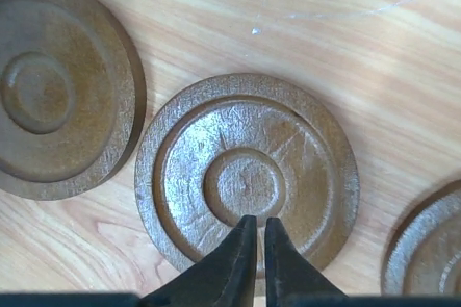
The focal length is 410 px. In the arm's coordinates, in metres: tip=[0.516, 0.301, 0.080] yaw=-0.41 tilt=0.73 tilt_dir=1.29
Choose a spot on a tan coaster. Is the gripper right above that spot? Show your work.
Tan coaster: pixel (48, 130)
Spot straight below the gripper: (276, 200)
Error right in the picture ≈ -0.116 m
Error up in the picture ≈ 0.034 m
Picture right, in the arm's axes = (cos(yaw), sin(yaw)) = (cos(-0.41), sin(-0.41)) = (0.917, -0.399)
Picture up, in the arm's axes = (-sin(yaw), cos(yaw)) = (0.399, 0.917)
Move = error right × picture right + error up × picture up = -0.116 × (0.917, -0.399) + 0.034 × (0.399, 0.917) = (-0.093, 0.077) m
Target = tip + move = (0.516, 0.301) + (-0.093, 0.077) = (0.423, 0.378) m
Distance to move = √((-0.093)² + 0.077²) = 0.121 m
Lined up (within 0.02 m)? 0.121 ≥ 0.02, so no
